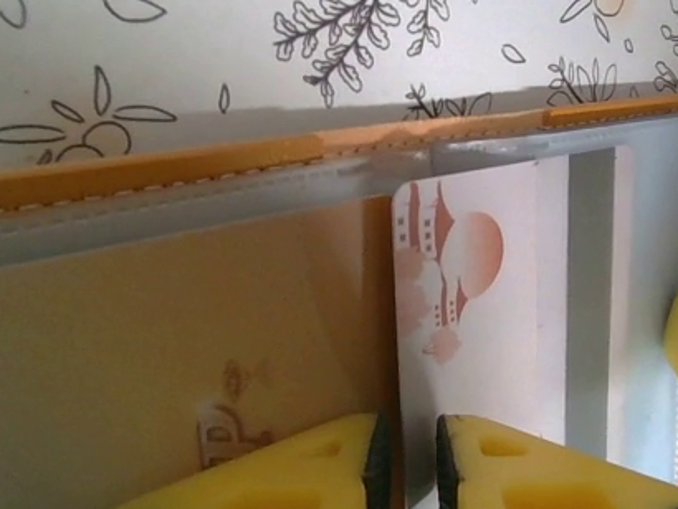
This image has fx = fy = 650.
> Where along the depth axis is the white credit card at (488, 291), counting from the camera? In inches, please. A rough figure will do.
Roughly 4 inches.
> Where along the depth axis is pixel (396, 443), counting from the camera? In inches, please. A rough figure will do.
Roughly 4 inches.
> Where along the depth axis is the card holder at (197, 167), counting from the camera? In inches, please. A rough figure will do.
Roughly 3 inches.
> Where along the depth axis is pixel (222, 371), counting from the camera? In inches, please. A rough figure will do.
Roughly 3 inches.
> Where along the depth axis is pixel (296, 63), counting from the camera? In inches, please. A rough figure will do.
Roughly 3 inches.
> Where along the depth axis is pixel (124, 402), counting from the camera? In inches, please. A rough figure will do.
Roughly 3 inches.
